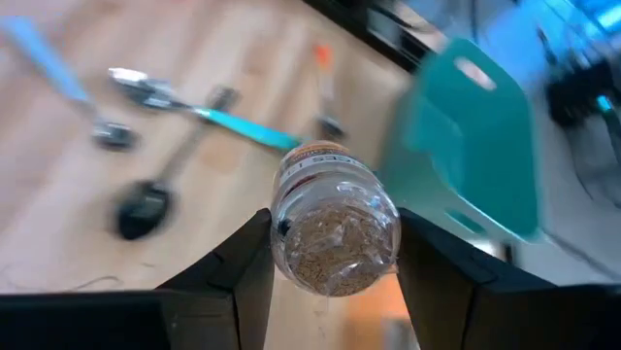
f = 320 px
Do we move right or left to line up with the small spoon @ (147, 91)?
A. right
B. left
B.

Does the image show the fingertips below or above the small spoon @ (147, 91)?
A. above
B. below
B.

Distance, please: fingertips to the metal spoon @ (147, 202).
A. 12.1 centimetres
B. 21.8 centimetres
B.

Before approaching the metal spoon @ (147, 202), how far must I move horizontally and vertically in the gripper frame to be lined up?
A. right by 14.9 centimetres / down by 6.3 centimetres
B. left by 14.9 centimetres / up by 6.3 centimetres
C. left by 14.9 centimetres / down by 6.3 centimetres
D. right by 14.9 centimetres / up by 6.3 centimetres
C.

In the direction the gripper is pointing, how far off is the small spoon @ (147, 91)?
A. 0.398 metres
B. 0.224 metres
B.

